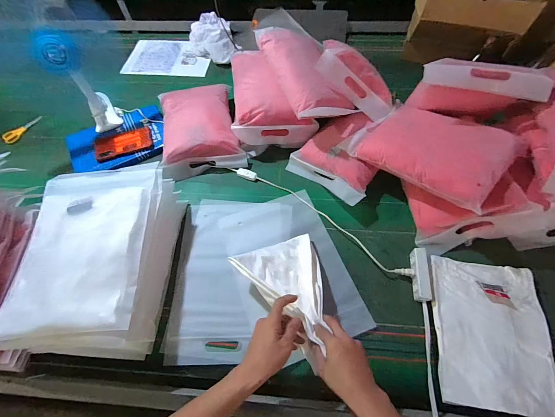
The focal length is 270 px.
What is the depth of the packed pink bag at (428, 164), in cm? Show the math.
Endpoints: (380, 122), (500, 179)
True size ≈ 30.0 cm
Size in pixels = √((500 − 380)² + (179 − 122)²) = 133 px
Distance from the camera = focal length × true size ÷ size in pixels = 270 × 30.0 ÷ 133 = 60.9 cm
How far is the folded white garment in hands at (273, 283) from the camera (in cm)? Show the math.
Endpoints: (229, 257), (318, 375)
True size ≈ 30.6 cm
Size in pixels = √((318 − 229)² + (375 − 257)²) = 148 px
Distance from the camera = focal length × true size ÷ size in pixels = 270 × 30.6 ÷ 148 = 55.8 cm
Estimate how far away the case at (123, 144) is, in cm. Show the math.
Endpoints: (94, 151), (152, 137)
True size ≈ 17.2 cm
Size in pixels = √((152 − 94)² + (151 − 137)²) = 60 px
Distance from the camera = focal length × true size ÷ size in pixels = 270 × 17.2 ÷ 60 = 77.4 cm
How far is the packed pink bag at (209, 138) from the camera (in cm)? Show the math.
Endpoints: (181, 89), (198, 175)
True size ≈ 25.2 cm
Size in pixels = √((198 − 181)² + (175 − 89)²) = 88 px
Distance from the camera = focal length × true size ÷ size in pixels = 270 × 25.2 ÷ 88 = 77.3 cm
